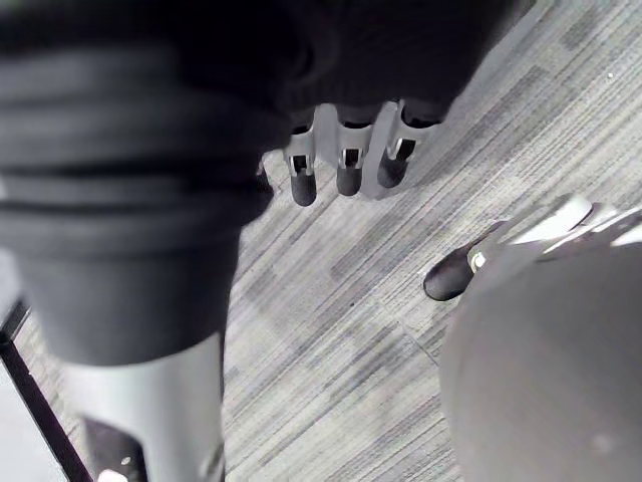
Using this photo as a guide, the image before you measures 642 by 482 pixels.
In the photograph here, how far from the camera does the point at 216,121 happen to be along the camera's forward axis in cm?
5.4

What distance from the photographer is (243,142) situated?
0.194 ft

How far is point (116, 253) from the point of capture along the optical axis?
5.3 cm

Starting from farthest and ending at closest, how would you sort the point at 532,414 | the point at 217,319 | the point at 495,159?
1. the point at 495,159
2. the point at 532,414
3. the point at 217,319

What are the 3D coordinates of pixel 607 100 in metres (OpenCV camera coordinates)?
(0.490, -0.252, 0.491)

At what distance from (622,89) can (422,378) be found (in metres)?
0.598

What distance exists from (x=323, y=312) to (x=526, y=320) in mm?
493

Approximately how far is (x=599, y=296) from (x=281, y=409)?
651 mm

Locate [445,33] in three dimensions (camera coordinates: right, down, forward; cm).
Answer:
(2.9, -4.7, 6.5)

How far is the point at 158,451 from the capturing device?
6.3 centimetres

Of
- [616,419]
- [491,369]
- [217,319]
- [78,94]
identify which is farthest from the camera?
[491,369]

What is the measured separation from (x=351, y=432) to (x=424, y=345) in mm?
233

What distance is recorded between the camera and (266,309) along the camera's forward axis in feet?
2.222

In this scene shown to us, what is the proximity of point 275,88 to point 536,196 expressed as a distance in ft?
2.017

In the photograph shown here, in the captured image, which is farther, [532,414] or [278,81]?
[532,414]

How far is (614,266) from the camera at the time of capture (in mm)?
140

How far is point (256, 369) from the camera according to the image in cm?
68.7

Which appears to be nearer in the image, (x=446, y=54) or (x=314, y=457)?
(x=446, y=54)

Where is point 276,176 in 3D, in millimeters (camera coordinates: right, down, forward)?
(-77, -168, 664)

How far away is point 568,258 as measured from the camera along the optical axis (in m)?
0.172

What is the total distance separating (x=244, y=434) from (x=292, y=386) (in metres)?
0.172

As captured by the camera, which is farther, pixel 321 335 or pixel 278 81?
pixel 321 335

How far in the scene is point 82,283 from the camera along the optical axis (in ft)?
0.177
